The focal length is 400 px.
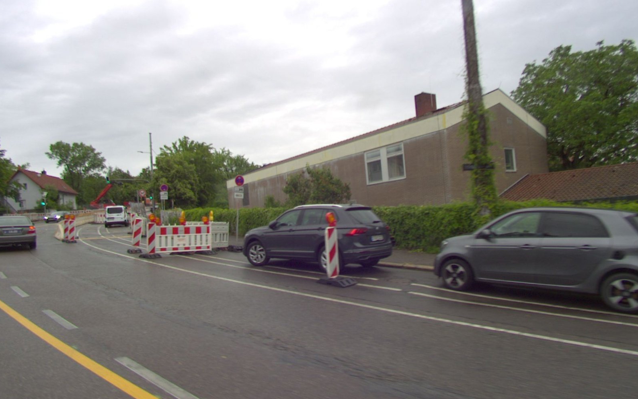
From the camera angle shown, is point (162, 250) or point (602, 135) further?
point (602, 135)

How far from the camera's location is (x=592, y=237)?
20.7 ft

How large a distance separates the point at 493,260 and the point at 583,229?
1.41 meters

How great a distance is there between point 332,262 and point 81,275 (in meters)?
6.20

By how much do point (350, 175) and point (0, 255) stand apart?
19.2 meters

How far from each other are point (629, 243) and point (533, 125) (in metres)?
23.7

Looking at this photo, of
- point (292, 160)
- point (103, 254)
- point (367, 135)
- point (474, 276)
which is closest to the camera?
point (474, 276)

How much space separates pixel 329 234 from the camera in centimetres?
832

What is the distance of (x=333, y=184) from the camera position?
57.6ft

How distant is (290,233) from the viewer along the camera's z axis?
1031cm

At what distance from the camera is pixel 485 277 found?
7.27m

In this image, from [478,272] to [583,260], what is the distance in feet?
5.22

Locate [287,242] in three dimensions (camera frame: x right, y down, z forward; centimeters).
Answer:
(-84, 109, 1045)

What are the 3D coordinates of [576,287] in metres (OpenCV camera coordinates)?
(3.98, 1.32, 6.37)

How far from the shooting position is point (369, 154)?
84.6ft

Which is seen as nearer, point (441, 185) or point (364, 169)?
point (441, 185)

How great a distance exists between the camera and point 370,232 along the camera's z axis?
372 inches

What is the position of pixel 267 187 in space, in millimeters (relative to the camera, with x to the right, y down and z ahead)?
(-4672, -1072, 36001)

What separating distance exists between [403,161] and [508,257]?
1688cm

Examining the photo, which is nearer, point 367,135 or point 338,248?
point 338,248

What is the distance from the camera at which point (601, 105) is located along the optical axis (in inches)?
1005

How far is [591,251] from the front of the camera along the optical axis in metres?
6.27

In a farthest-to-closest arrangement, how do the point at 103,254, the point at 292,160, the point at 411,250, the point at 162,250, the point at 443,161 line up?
the point at 292,160, the point at 443,161, the point at 103,254, the point at 162,250, the point at 411,250
